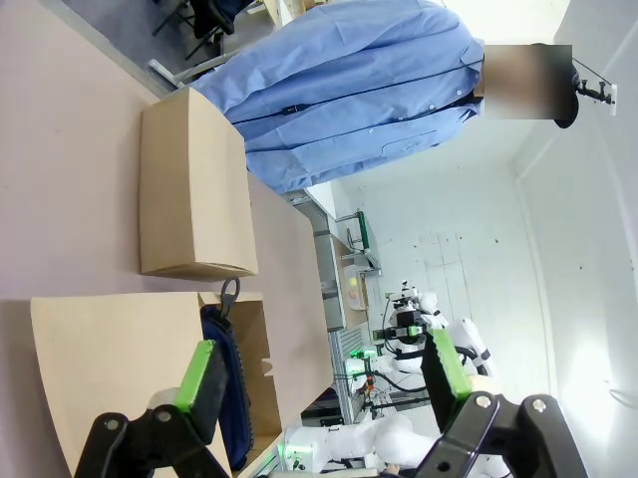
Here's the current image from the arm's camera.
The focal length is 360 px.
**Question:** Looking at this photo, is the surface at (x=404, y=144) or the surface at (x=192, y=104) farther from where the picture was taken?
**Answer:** The surface at (x=404, y=144)

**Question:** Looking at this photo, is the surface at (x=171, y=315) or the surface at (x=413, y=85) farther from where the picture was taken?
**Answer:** The surface at (x=413, y=85)

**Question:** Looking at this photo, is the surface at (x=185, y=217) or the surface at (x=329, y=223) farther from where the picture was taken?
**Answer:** The surface at (x=329, y=223)

